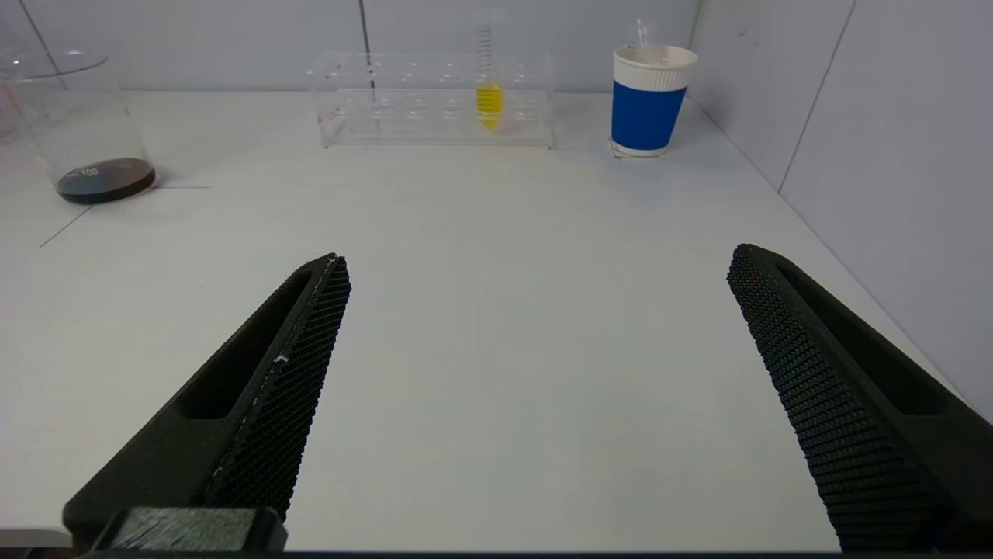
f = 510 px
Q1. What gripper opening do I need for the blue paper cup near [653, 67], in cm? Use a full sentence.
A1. The physical width of the blue paper cup near [653, 67] comes out to 6.2 cm.

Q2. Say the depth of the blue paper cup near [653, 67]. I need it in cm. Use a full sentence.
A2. The blue paper cup near [653, 67] sits 44.1 cm from the camera.

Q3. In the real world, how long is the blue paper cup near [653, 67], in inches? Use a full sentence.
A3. The longest visible dimension of the blue paper cup near [653, 67] is 4.3 in.

